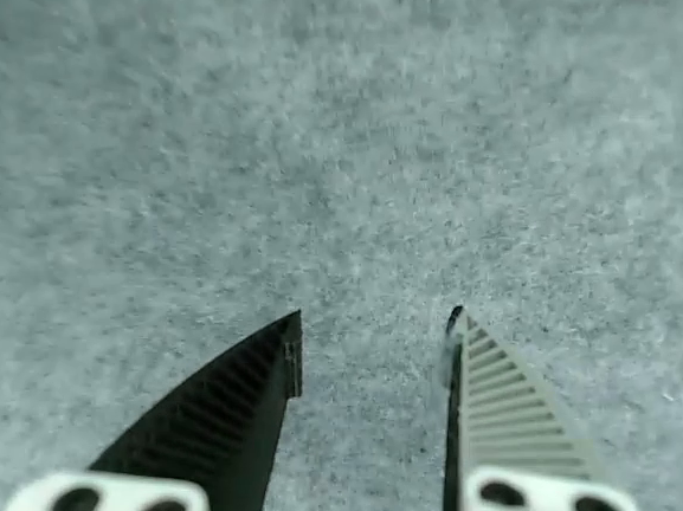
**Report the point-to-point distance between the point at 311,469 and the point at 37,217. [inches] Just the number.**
5.0

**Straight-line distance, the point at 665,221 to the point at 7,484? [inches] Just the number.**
9.9

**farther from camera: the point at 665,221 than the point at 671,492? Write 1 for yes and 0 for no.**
0

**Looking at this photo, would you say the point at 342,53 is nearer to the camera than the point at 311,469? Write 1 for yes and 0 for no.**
1

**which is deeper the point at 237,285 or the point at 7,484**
point at 7,484

